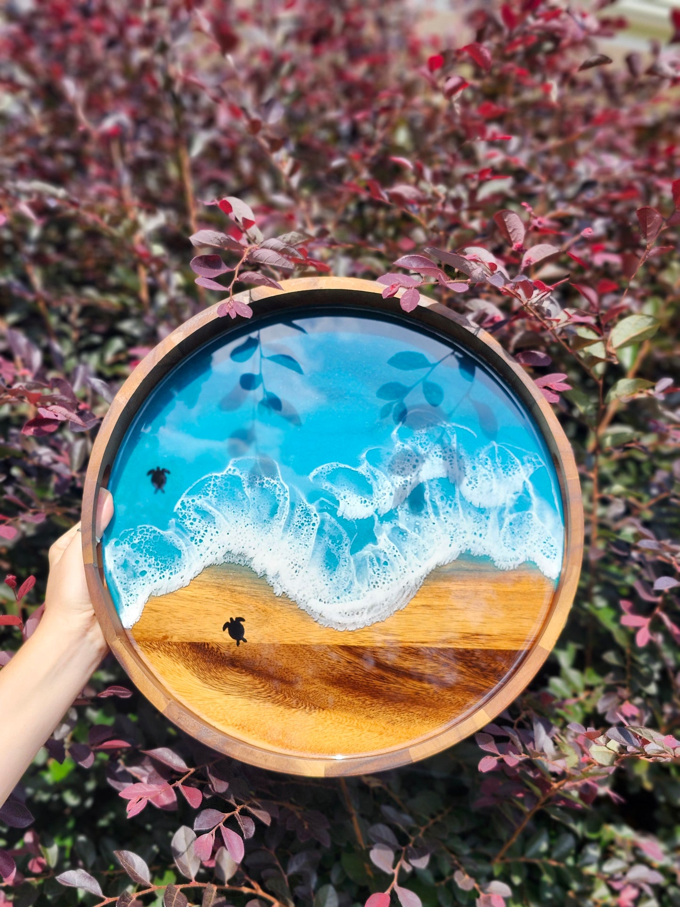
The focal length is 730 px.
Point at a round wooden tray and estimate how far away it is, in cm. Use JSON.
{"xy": [293, 655], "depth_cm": 53.0}
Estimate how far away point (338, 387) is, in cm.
54.7
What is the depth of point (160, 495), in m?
0.539
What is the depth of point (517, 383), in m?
0.546
